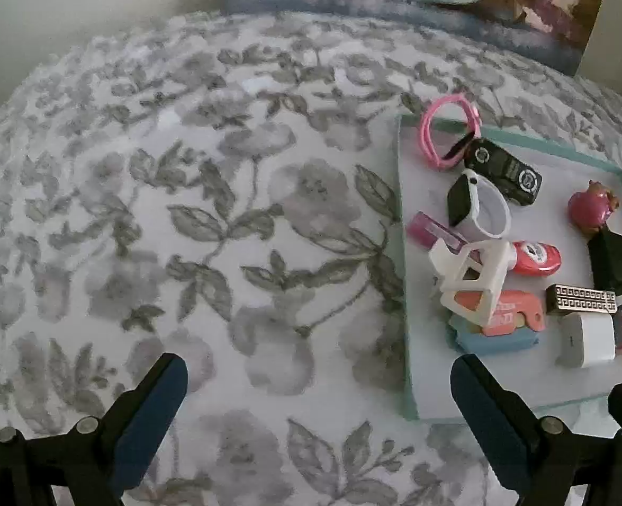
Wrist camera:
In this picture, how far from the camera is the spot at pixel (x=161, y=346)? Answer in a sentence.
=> I'd estimate 19.9 centimeters.
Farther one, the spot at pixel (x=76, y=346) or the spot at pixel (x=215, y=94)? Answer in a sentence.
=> The spot at pixel (x=215, y=94) is more distant.
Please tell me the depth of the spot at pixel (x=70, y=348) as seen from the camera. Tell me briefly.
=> Somewhere near 19.6 centimeters.
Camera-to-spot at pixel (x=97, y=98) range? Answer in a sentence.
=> It's about 33.3 centimeters away.
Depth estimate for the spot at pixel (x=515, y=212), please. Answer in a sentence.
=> It's about 23.5 centimeters away.
